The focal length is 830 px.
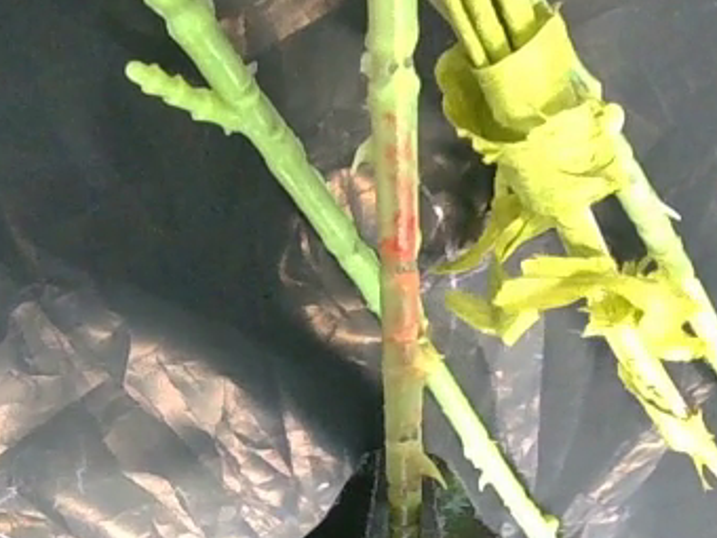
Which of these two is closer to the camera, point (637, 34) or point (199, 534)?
point (637, 34)

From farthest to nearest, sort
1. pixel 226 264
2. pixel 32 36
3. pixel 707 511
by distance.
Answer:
pixel 707 511 > pixel 226 264 > pixel 32 36

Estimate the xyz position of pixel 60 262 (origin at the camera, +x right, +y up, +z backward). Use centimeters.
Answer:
(-4.0, 0.1, -11.6)

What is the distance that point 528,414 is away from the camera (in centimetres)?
15.5

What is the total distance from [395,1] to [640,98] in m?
0.052

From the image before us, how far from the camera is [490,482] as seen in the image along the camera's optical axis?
0.526 ft

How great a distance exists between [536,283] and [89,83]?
0.062 meters

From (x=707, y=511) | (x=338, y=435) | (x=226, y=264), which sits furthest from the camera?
(x=707, y=511)

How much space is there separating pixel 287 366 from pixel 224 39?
2.14 inches

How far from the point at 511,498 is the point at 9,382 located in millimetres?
94

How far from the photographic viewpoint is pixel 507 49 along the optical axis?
99mm

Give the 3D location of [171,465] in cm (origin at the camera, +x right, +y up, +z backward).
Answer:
(-3.1, -3.3, -13.7)

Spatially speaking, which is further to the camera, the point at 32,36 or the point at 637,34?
the point at 637,34

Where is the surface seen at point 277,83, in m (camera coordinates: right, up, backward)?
(-0.010, 0.024, -0.113)

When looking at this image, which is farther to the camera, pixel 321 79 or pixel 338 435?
pixel 338 435

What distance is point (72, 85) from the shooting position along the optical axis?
0.107 m

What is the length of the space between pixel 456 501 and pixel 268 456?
0.133 feet

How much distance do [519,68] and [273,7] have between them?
0.033 m

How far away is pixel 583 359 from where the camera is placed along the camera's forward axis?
0.153 m

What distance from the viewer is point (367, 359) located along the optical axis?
5.44 inches

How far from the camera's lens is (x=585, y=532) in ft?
0.588

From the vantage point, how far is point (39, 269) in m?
0.116

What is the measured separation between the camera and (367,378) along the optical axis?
140 mm
